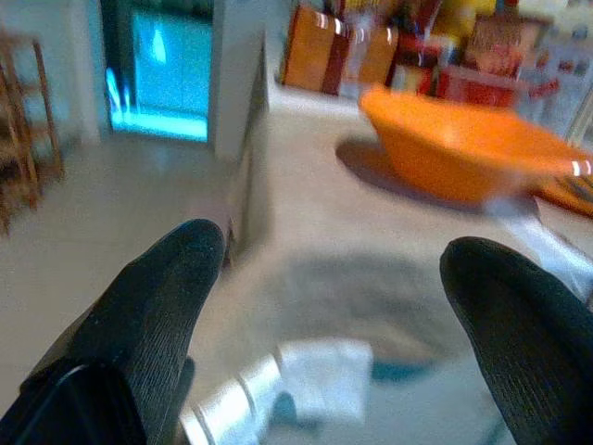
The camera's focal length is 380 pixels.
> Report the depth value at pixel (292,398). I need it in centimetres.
24.1
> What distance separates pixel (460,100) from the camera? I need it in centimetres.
51.1
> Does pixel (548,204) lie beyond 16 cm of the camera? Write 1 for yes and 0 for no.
1
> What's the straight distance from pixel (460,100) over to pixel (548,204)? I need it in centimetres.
23.7
